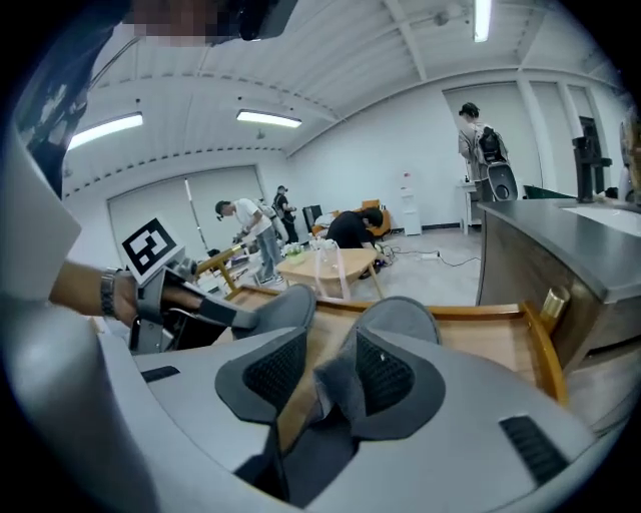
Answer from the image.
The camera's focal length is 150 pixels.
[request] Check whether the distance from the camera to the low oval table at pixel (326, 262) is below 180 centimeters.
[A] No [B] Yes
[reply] B
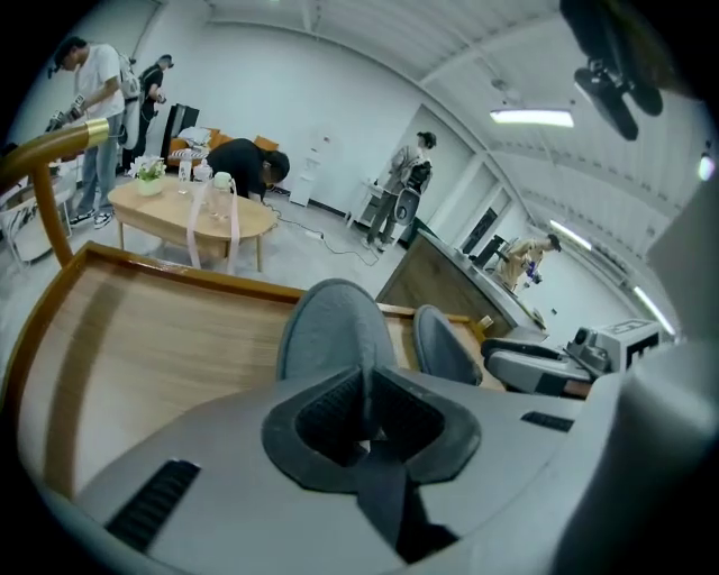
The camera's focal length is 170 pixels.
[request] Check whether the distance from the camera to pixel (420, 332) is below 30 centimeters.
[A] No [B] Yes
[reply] B
